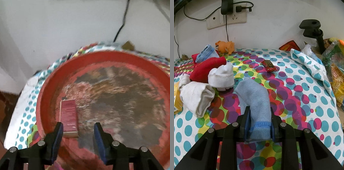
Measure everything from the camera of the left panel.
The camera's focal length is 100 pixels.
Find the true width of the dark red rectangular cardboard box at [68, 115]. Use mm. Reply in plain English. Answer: The dark red rectangular cardboard box at [68, 115] has a width of 31 mm.
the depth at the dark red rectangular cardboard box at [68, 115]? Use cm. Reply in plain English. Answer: The camera is separated from the dark red rectangular cardboard box at [68, 115] by 15.6 cm.
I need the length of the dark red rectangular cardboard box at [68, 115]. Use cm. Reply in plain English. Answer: The actual length of the dark red rectangular cardboard box at [68, 115] is close to 6.7 cm.
